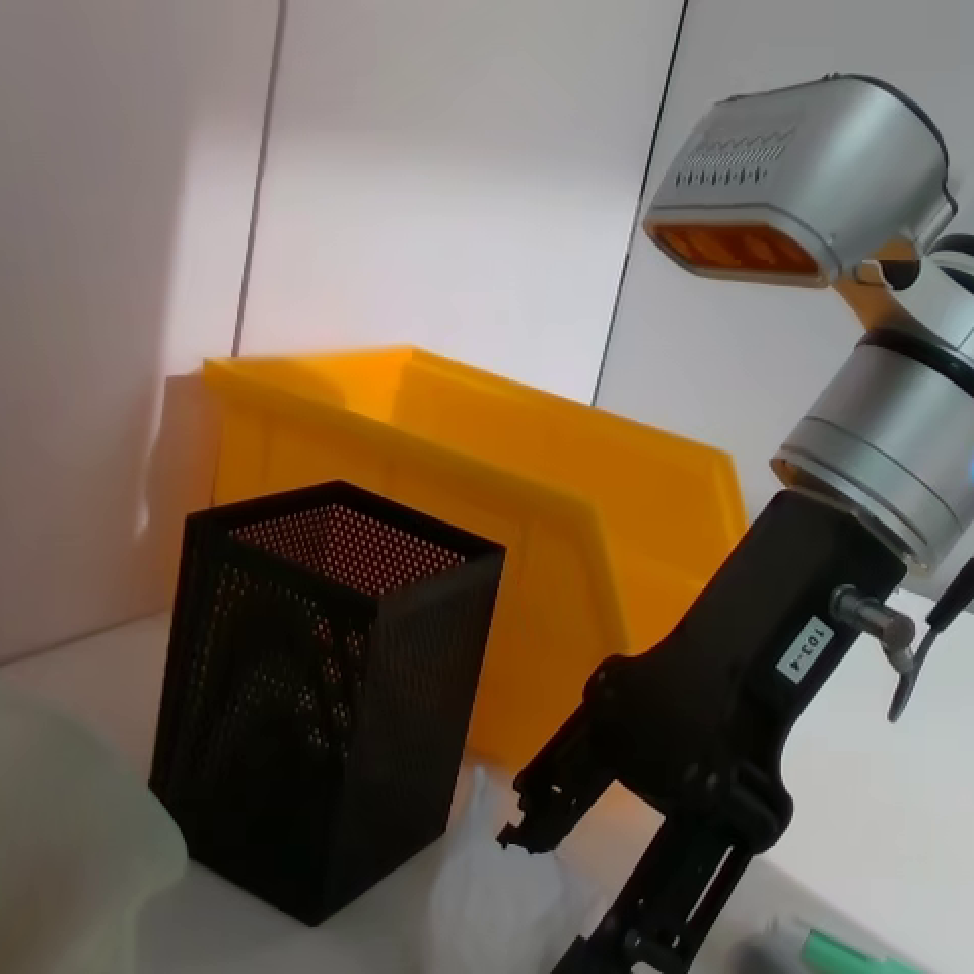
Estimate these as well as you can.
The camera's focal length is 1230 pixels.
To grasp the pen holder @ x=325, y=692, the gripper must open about 9.8 centimetres.
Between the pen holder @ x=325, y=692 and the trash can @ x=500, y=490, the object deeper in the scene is the trash can.
